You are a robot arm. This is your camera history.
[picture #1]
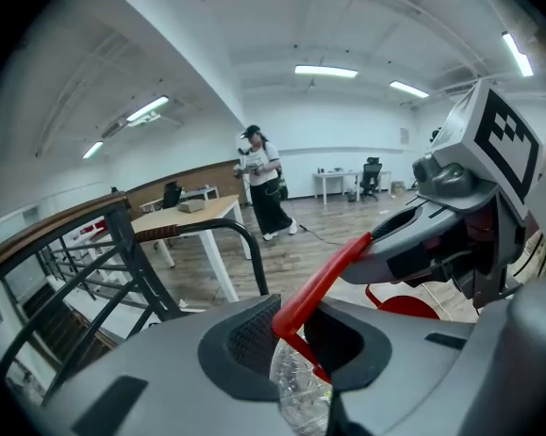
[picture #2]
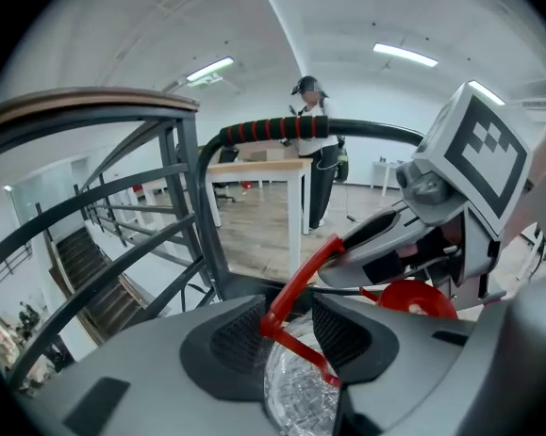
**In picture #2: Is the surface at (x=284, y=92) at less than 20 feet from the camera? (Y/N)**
Y

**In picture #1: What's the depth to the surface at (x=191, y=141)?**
12 feet

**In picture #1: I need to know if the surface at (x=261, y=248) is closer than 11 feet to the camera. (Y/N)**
Y

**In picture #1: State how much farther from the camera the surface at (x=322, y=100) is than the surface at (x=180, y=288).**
7 feet

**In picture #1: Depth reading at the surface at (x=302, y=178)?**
14 feet

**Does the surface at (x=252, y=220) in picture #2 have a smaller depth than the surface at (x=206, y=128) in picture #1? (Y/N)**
Y

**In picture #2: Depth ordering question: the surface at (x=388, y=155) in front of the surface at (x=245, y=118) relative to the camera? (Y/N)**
Y

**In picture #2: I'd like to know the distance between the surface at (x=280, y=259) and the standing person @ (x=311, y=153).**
3 feet

